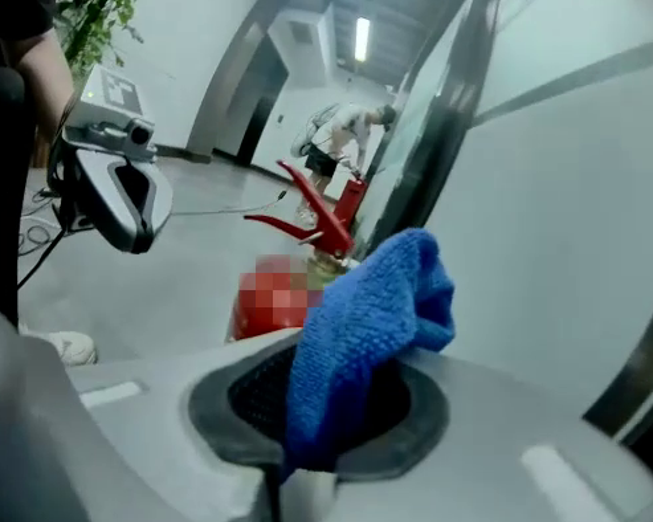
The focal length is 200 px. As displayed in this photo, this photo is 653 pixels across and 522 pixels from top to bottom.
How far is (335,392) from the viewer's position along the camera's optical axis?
0.250ft

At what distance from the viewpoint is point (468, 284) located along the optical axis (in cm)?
32.7

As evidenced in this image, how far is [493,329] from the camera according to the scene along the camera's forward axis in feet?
0.784

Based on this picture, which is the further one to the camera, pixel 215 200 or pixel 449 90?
pixel 215 200

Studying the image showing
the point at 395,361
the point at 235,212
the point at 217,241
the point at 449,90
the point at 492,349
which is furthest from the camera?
the point at 235,212

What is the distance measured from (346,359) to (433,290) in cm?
5.4

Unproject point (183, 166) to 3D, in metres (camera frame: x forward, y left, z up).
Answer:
(2.005, 1.809, 1.137)

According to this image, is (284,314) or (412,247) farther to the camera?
(284,314)

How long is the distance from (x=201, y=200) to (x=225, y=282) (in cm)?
99.0

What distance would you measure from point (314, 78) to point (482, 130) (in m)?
5.407

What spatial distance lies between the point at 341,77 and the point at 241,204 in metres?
4.613

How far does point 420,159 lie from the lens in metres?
0.675

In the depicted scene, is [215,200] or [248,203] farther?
[248,203]

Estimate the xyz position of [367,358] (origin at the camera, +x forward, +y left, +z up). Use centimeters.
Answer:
(7.3, -1.5, -3.7)

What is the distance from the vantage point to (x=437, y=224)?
0.510 m

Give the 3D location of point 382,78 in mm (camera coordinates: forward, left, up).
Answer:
(3537, -1375, 4322)

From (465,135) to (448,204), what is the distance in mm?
255

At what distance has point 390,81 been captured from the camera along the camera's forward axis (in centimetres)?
352.9

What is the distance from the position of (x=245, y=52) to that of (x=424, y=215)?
145.95 inches

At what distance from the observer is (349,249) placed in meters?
0.172

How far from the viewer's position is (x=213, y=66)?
71.30 inches

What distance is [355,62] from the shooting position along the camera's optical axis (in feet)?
10.916

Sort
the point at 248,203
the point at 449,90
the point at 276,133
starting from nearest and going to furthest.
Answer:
the point at 449,90 → the point at 248,203 → the point at 276,133
